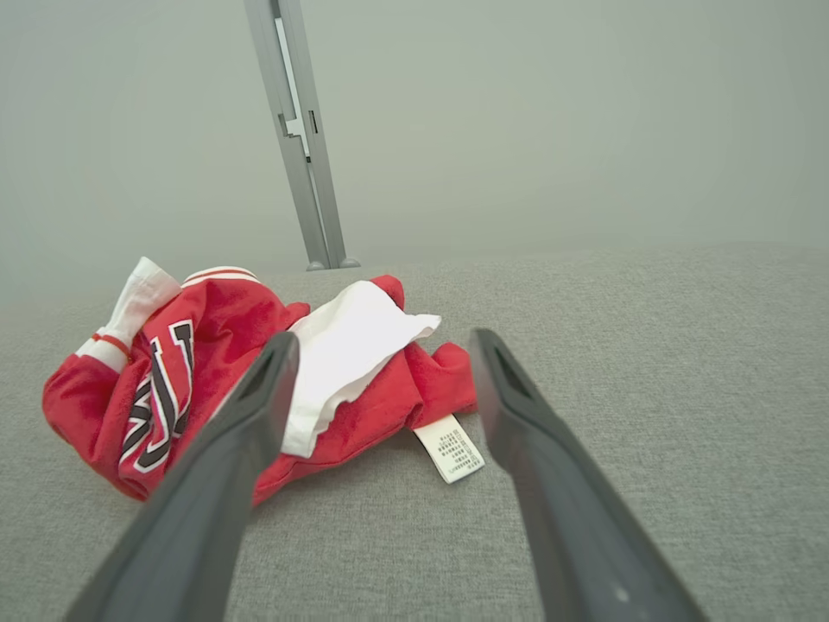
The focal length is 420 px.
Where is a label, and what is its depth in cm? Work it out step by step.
Pixel: (451, 447)
Edge pixels: (433, 421), (467, 475)
Apparent size = sqrt((467 - 433)^2 + (475 - 421)^2) = 64 px
Real size ≈ 3.1 cm
Distance from the camera = focal length * real size / apparent size = 420 * 3.1 / 64 = 20.3 cm
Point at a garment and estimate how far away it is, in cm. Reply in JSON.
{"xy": [221, 345], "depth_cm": 25.0}
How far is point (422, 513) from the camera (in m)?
0.199
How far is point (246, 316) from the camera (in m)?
0.262
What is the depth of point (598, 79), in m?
0.604
